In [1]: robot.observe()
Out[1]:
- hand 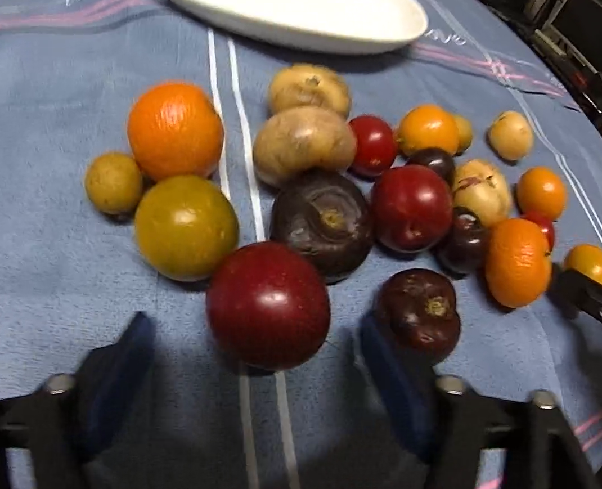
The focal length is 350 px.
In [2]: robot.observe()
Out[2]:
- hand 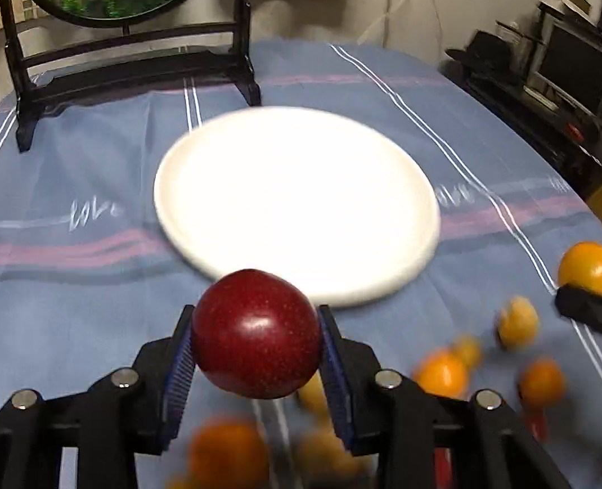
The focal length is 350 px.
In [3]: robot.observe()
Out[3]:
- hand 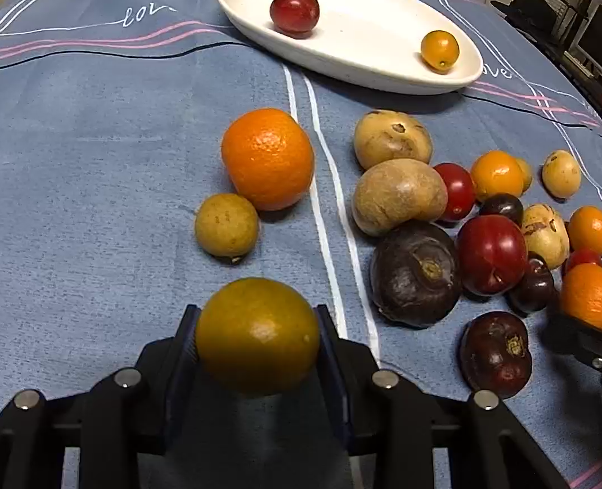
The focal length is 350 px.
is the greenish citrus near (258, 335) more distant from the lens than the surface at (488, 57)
No
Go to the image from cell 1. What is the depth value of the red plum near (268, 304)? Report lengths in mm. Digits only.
96
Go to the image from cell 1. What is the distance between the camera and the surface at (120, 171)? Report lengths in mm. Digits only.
118
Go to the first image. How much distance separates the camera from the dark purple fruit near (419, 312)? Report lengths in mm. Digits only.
126
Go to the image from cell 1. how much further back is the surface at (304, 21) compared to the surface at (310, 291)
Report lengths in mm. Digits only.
144
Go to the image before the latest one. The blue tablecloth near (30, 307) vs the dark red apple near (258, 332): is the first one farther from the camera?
Yes
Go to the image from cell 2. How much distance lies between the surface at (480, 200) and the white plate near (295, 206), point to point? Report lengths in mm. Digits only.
220
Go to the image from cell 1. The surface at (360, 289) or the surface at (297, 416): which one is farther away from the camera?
surface at (360, 289)
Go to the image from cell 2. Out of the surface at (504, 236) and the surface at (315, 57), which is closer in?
surface at (504, 236)
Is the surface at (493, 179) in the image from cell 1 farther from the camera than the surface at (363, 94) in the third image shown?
No
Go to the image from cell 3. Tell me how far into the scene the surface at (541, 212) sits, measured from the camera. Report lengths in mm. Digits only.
168
